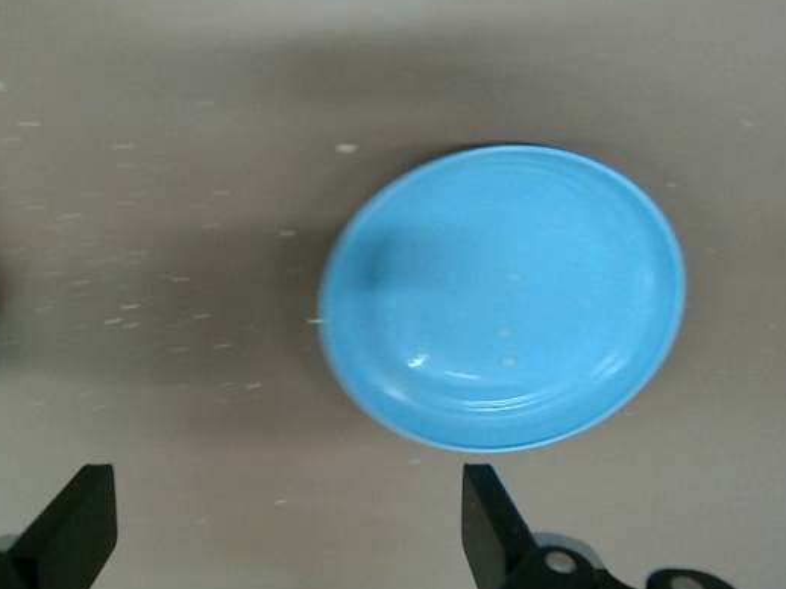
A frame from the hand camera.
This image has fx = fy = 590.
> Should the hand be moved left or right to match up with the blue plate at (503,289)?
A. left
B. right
B.
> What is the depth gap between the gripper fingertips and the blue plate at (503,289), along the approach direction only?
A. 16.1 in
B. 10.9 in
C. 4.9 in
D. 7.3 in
D.
